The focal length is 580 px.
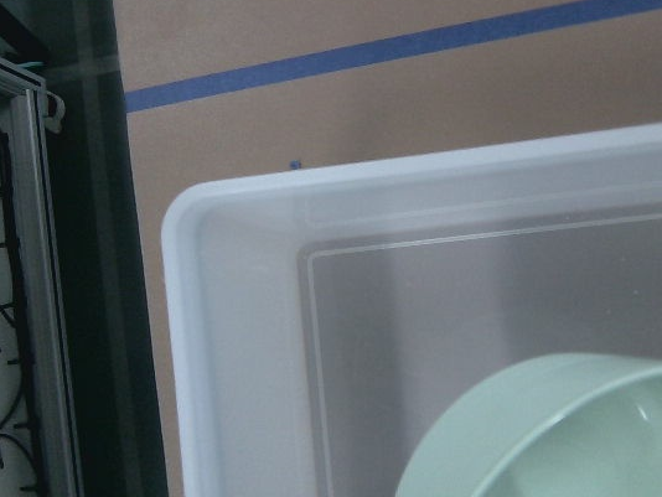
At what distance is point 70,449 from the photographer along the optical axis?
1097mm

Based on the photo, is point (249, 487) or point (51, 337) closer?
point (249, 487)

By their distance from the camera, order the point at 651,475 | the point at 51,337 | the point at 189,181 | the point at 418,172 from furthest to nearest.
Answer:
the point at 51,337 > the point at 189,181 > the point at 651,475 > the point at 418,172

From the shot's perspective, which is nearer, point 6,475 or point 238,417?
point 238,417

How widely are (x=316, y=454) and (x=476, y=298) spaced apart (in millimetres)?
97

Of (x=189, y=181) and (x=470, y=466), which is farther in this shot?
(x=189, y=181)

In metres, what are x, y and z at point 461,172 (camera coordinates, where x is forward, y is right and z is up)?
(0.149, 0.034, 0.020)

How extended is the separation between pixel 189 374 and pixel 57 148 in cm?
118.3

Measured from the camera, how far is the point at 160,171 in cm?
27.4

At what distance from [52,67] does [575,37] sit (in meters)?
1.218

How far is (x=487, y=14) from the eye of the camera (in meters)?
0.247

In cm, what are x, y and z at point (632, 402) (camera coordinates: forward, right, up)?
(19.4, 10.4, -5.3)

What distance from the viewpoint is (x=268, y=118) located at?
0.870ft

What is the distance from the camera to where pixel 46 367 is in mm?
1102

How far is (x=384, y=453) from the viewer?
245mm

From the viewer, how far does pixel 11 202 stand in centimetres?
112.6

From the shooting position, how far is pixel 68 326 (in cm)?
116.1

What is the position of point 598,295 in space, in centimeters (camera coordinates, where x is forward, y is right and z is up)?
(23.1, 10.9, -1.9)

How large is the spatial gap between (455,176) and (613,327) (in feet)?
0.399

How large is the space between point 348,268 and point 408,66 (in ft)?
0.302

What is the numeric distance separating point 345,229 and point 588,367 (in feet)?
0.370

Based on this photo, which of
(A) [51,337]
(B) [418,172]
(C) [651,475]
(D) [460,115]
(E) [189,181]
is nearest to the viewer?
(B) [418,172]

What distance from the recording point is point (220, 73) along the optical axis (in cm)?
27.1
